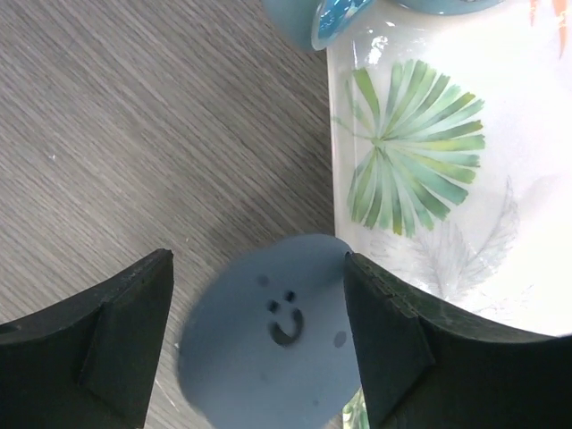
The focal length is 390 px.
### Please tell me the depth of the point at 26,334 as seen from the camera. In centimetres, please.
about 7 cm

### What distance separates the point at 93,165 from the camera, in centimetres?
about 17 cm

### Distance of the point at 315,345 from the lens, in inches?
about 6 in

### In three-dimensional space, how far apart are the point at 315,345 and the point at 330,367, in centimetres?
about 1 cm

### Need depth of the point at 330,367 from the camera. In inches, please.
about 6 in

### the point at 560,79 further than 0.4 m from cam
no

